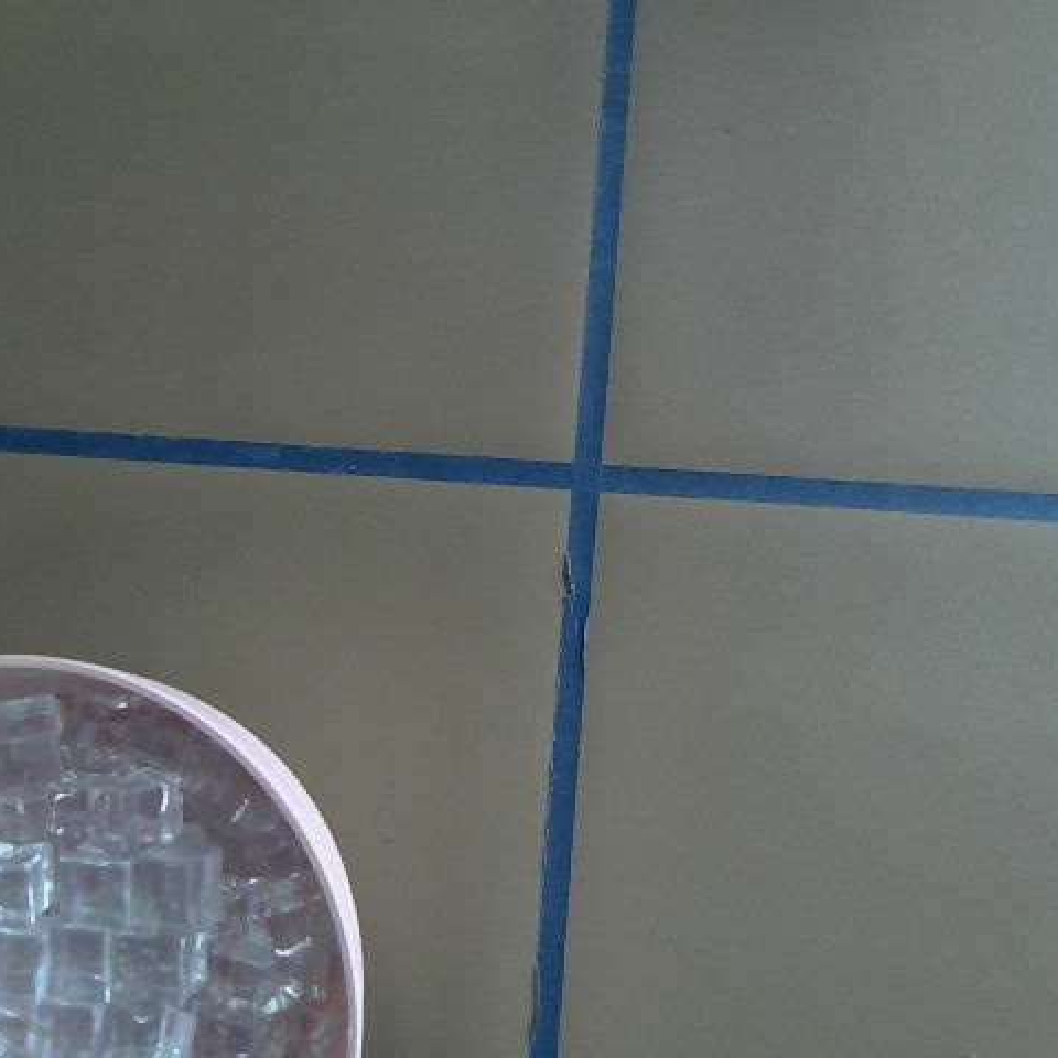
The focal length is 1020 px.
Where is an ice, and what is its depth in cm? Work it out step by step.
Position in the image: (1, 880)
Endpoints: (4, 843), (4, 924)
Apparent size = 924 - 843 = 81 px
Real size ≈ 2.5 cm
Distance from the camera = focal length * real size / apparent size = 1020 * 2.5 / 81 = 31.5 cm
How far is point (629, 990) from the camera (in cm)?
37.3
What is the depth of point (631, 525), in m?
0.379
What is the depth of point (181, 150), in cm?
39.5
